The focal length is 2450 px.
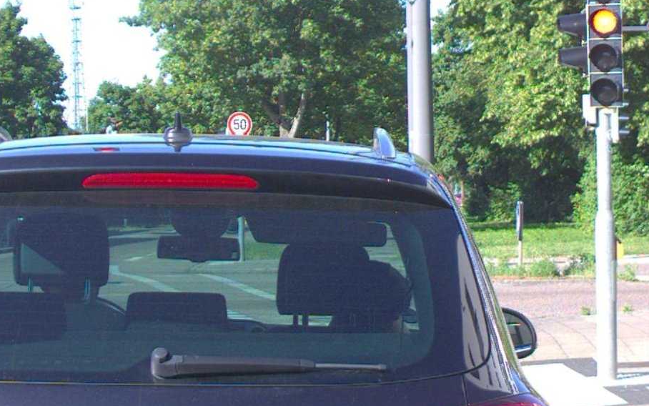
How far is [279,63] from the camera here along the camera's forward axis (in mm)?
67729

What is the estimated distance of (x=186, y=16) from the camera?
6730 centimetres

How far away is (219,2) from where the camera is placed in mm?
66945

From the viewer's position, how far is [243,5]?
68390mm

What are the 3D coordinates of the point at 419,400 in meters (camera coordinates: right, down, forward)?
(0.19, 0.39, 4.81)

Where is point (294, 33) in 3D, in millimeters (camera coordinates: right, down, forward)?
(-813, -4610, 67173)

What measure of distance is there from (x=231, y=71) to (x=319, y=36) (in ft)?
20.4

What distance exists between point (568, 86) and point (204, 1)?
19.7 meters

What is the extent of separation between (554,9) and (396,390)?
1769 inches

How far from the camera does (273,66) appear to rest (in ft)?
221

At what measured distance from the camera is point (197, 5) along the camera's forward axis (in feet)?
219

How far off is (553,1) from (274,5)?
17.3 meters

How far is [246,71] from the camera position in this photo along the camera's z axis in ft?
224

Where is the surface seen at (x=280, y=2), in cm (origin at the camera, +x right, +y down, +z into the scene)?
(-121, -543, 6684)

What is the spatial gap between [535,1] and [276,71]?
17.1 m

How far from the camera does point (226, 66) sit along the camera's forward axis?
230 ft

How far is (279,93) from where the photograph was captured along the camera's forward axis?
227 feet
